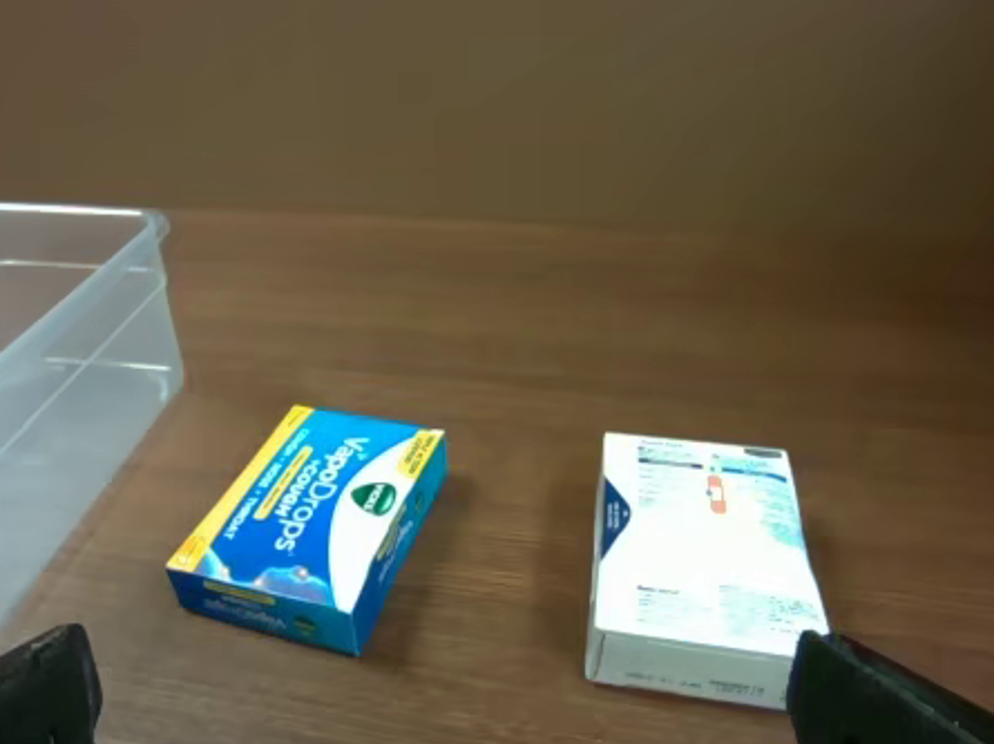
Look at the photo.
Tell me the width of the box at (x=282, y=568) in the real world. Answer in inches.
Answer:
3.2 inches
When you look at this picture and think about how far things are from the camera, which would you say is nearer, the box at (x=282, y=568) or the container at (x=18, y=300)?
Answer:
The box
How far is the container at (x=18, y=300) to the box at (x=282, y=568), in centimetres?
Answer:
26.1 centimetres
